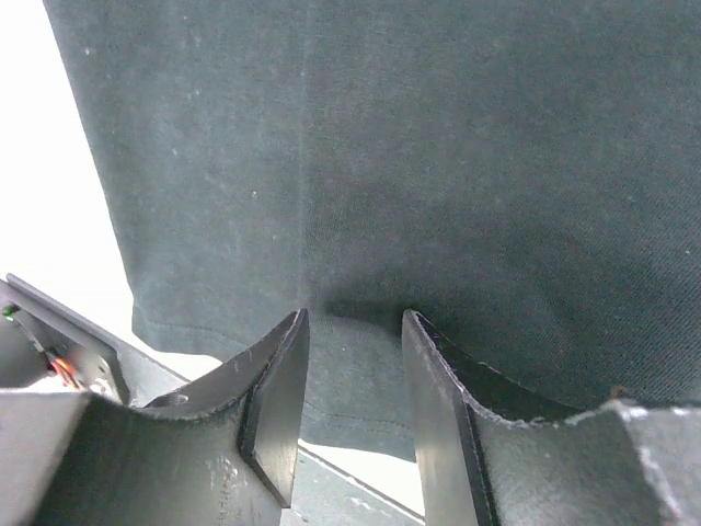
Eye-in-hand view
How far does the surface at (438, 37) lie from the point of view of this shot?
0.104 m.
Which is closer to where the photo was taken from, the surface at (539, 212) or the surface at (260, 81)?
The surface at (539, 212).
what is distance of the surface at (81, 254) to the camera
0.259 m.
How much more remote from the camera is the surface at (332, 297) than the surface at (575, 270)?
0.045 m.
Tell me how far into the scene the surface at (13, 370) sits, measured from the camera.
0.311 m.
How far is the surface at (438, 37) away from the surface at (260, 81)?
0.059 m.
